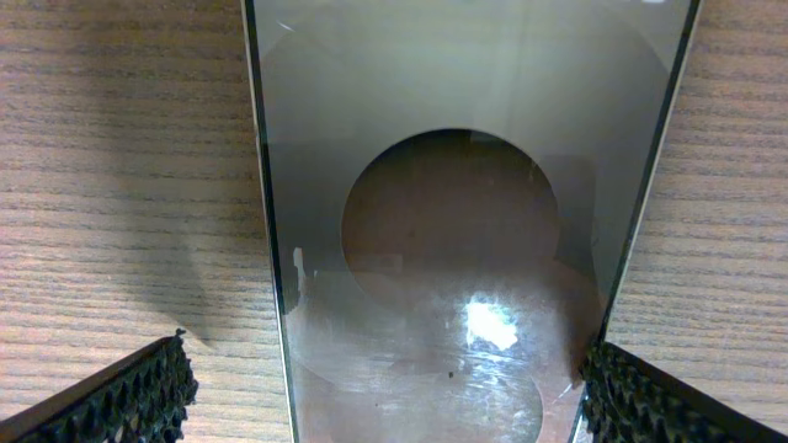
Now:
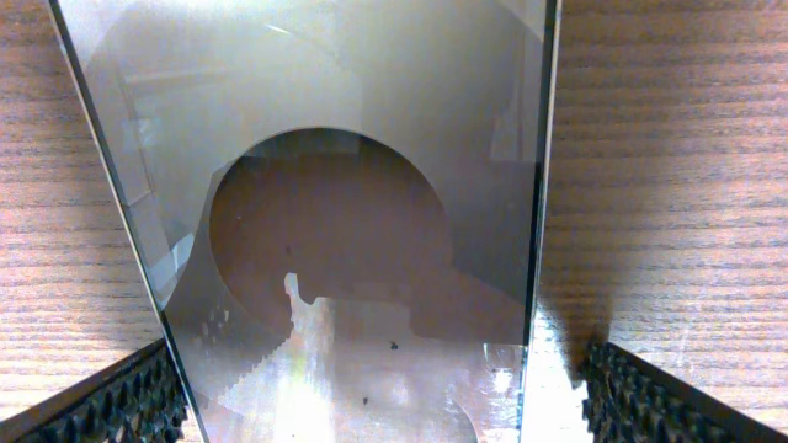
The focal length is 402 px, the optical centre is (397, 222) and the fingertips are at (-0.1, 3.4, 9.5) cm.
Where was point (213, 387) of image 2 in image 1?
[311, 355]
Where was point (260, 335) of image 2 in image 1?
[368, 308]
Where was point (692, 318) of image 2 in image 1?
[736, 319]
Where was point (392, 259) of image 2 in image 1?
[500, 248]
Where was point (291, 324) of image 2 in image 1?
[397, 301]
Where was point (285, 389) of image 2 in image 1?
[377, 360]
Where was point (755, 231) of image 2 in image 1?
out of view
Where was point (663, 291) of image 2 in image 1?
[714, 293]
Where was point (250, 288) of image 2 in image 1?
[368, 266]
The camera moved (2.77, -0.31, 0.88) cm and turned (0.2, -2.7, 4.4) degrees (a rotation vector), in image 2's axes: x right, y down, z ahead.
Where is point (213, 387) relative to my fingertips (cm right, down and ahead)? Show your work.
Same point in image 1: (311, 355)
Lens distortion: small
Corrected for the turn = (311, 355) rotated by (-0.2, 2.7, -4.4) degrees = (341, 361)
Disparity in x = 341 - 213 = 128 px
Pixels from centre = 341 - 397 = -56 px
Depth = (focal length * move right - pixels from centre * move ahead) / disparity = (402 * 2.77 - (-56) * 0.88) / 128 = (1113.54 - (-49.28)) / 128 = 1162.82 / 128 = 9.1 cm
Right of the camera = (x - centre x) * depth / focal length = (213 - 397) * 9.1 / 402 = -4.2 cm
Down from the camera = (y - centre y) * depth / focal length = (387 - 222) * 9.1 / 402 = 3.7 cm
From the fingertips = (right, down, depth) - fingertips = (-4.2, 3.7, 9.1) - (-0.1, 3.4, 9.5) = (-4.1, 0.3, -0.4) cm
Between the fingers? maybe
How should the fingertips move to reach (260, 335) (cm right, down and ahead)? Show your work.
Same point in image 1: (368, 308)
Lens distortion: small
Corrected for the turn = (368, 308) rotated by (-0.2, 2.7, -4.4) degrees = (394, 311)
Disparity in x = 394 - 260 = 134 px
Pixels from centre = 394 - 397 = -3 px
Depth = (focal length * move right - pixels from centre * move ahead) / disparity = (402 * 2.77 - (-3) * 0.88) / 134 = (1113.54 - (-2.64)) / 134 = 1116.18 / 134 = 8.3 cm
Right of the camera = (x - centre x) * depth / focal length = (260 - 397) * 8.3 / 402 = -2.8 cm
Down from the camera = (y - centre y) * depth / focal length = (335 - 222) * 8.3 / 402 = 2.3 cm
From the fingertips = (right, down, depth) - fingertips = (-2.8, 2.3, 8.3) - (-0.1, 3.4, 9.5) = (-2.7, -1.1, -1.2) cm
Between the fingers? maybe
